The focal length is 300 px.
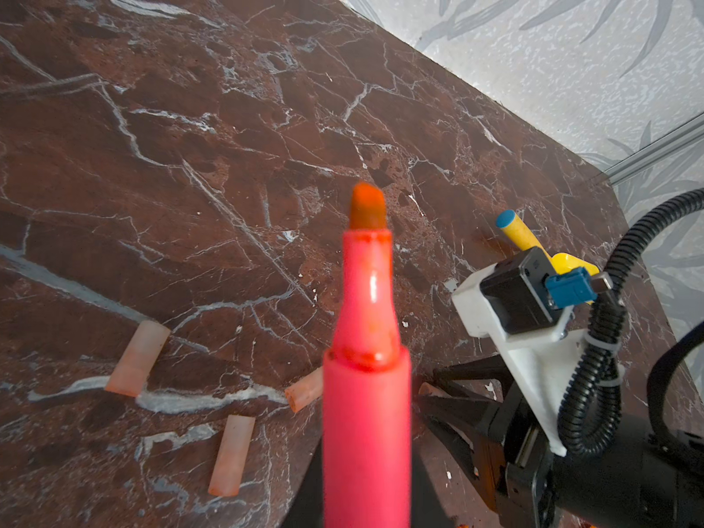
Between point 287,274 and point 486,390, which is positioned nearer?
point 287,274

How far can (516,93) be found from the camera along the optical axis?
1.838 ft

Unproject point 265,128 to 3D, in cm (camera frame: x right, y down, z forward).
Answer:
(-7.8, -11.6, 27.6)

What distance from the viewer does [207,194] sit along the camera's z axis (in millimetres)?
229

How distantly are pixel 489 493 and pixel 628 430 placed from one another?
0.264 feet

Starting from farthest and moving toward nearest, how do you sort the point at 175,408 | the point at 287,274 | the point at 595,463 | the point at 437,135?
the point at 437,135
the point at 287,274
the point at 175,408
the point at 595,463

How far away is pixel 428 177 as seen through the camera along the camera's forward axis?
14.08 inches

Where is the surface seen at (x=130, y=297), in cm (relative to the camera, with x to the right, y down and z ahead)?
(-13.2, 1.8, 18.5)

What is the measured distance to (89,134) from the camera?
20.9 cm

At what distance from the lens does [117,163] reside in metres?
0.209

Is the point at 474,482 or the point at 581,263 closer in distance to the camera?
the point at 474,482

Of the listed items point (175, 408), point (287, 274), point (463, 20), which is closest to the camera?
point (175, 408)

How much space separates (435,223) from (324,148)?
14.3cm

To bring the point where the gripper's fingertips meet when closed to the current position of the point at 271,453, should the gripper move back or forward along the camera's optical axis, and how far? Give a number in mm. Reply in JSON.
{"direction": "forward", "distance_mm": 92}

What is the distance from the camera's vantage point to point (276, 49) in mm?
320

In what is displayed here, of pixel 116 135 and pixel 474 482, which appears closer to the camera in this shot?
pixel 474 482

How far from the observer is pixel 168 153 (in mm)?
227

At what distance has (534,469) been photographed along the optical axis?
0.456ft

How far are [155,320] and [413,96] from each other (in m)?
0.393

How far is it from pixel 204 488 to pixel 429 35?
1.966 feet

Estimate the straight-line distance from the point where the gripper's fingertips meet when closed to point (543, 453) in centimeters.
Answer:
11.2

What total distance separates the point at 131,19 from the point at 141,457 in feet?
1.007

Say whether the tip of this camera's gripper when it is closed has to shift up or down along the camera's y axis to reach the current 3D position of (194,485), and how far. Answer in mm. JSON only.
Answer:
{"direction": "down", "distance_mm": 61}

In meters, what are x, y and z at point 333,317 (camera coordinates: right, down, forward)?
(-0.014, 0.040, 0.238)

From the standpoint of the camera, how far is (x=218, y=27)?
29.4 cm

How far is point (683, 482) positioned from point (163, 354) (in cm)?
26.5

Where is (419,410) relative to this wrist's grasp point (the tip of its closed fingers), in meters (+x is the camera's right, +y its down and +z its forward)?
(0.049, 0.057, 0.138)
